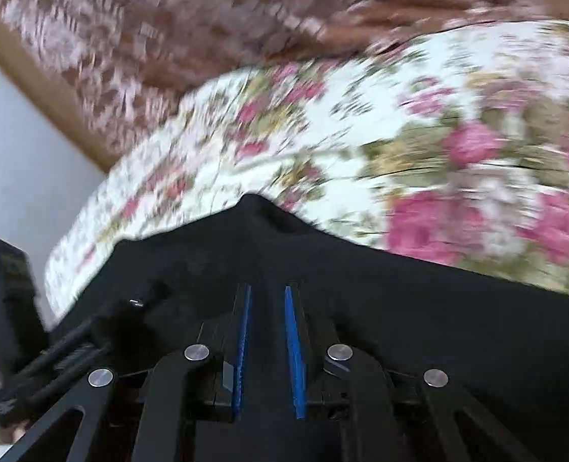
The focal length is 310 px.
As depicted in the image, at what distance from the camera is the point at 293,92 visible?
0.408 m

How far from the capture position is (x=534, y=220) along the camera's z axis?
134mm

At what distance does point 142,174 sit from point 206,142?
196 mm

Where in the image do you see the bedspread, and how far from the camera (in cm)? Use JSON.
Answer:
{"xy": [471, 122], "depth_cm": 20.2}

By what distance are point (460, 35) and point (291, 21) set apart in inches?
9.31

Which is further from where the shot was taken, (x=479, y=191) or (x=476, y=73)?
(x=476, y=73)

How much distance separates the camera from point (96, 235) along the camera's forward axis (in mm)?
529

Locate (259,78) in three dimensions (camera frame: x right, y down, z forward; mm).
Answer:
(-43, -276, 515)

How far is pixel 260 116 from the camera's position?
1.405 ft

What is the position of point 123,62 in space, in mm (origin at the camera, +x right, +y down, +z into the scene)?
(-382, -399, 593)

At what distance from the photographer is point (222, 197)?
1.141 feet

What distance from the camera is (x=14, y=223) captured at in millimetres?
1134

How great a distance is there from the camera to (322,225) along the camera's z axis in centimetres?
23.0

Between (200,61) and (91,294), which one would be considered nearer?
(91,294)

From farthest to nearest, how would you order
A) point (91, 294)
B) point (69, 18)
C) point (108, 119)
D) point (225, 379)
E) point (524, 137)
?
point (108, 119)
point (69, 18)
point (91, 294)
point (524, 137)
point (225, 379)

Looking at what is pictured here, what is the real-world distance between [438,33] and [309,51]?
218 mm

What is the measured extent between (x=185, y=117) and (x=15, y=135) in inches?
50.71

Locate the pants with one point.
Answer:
(471, 334)

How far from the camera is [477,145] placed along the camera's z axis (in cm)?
18.7
